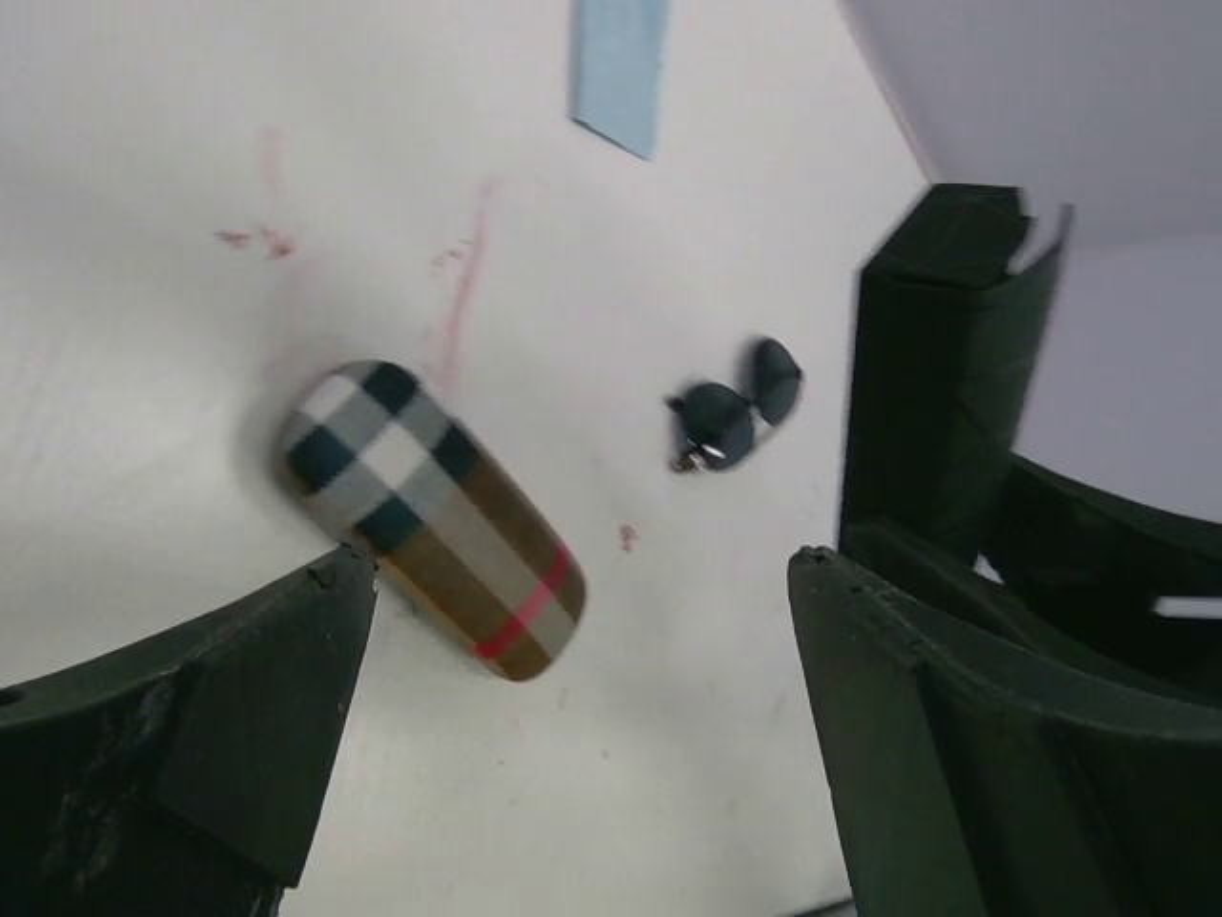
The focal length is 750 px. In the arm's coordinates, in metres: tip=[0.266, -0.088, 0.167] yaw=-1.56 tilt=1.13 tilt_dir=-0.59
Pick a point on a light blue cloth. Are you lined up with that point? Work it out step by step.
Light blue cloth: at (621, 73)
Where the gripper would land if it went straight down: (238, 513)
Offset right in the image ≈ 0.199 m
Offset up in the image ≈ 0.219 m
Image right, in the arm's axes = (cos(yaw), sin(yaw)) = (cos(-1.56), sin(-1.56)) = (0.011, -1.000)
Image up, in the arm's axes = (-sin(yaw), cos(yaw)) = (1.000, 0.011)
Move = offset right * image right + offset up * image up = 0.199 * (0.011, -1.000) + 0.219 * (1.000, 0.011) = (0.221, -0.197) m
Target = tip + move = (0.266, -0.088) + (0.221, -0.197) = (0.487, -0.285) m
Distance to move = sqrt(0.221^2 + (-0.197)^2) = 0.296 m
Lined up (within 0.02 m)? 0.296 >= 0.02, so no
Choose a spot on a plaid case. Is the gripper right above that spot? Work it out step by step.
Plaid case: at (436, 522)
Where the gripper would land if it went straight down: (238, 513)
Offset right in the image ≈ 0.055 m
Offset up in the image ≈ -0.006 m
Image right, in the arm's axes = (cos(yaw), sin(yaw)) = (cos(-1.56), sin(-1.56)) = (0.011, -1.000)
Image up, in the arm's axes = (-sin(yaw), cos(yaw)) = (1.000, 0.011)
Move = offset right * image right + offset up * image up = 0.055 * (0.011, -1.000) + (-0.006) * (1.000, 0.011) = (-0.005, -0.055) m
Target = tip + move = (0.266, -0.088) + (-0.005, -0.055) = (0.261, -0.143) m
Distance to move = sqrt((-0.005)^2 + (-0.055)^2) = 0.055 m
Lined up (within 0.02 m)? 0.055 >= 0.02, so no
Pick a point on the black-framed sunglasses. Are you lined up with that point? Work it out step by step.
Black-framed sunglasses: at (736, 409)
Where the gripper would land if it went straight down: (238, 513)
Offset right in the image ≈ 0.293 m
Offset up in the image ≈ 0.043 m
Image right, in the arm's axes = (cos(yaw), sin(yaw)) = (cos(-1.56), sin(-1.56)) = (0.011, -1.000)
Image up, in the arm's axes = (-sin(yaw), cos(yaw)) = (1.000, 0.011)
Move = offset right * image right + offset up * image up = 0.293 * (0.011, -1.000) + 0.043 * (1.000, 0.011) = (0.046, -0.293) m
Target = tip + move = (0.266, -0.088) + (0.046, -0.293) = (0.312, -0.381) m
Distance to move = sqrt(0.046^2 + (-0.293)^2) = 0.297 m
Lined up (within 0.02 m)? 0.297 >= 0.02, so no
